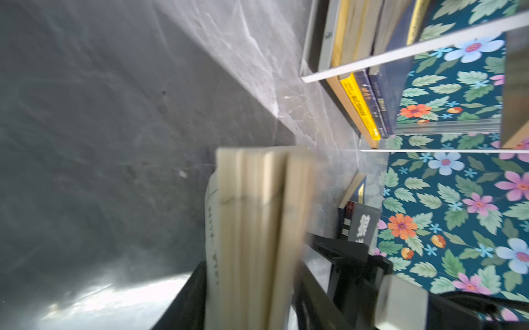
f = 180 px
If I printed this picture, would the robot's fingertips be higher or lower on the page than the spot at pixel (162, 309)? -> higher
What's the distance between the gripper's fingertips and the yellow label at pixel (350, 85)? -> 8.6 in
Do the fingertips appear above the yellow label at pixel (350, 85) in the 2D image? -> no
